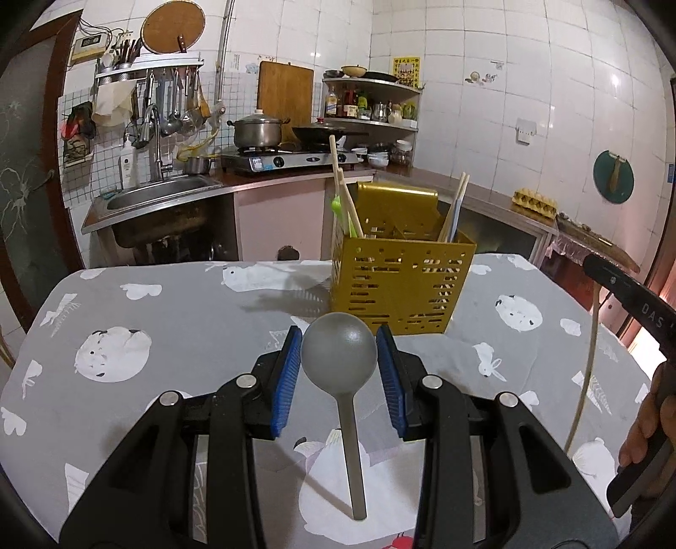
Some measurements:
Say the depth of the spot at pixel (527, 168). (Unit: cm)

~131 cm.

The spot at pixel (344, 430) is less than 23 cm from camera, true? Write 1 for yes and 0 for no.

1

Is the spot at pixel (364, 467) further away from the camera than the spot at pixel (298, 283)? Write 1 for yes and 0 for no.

0

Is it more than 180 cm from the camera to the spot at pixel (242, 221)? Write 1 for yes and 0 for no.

0

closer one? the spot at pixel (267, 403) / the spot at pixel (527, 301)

The spot at pixel (267, 403).

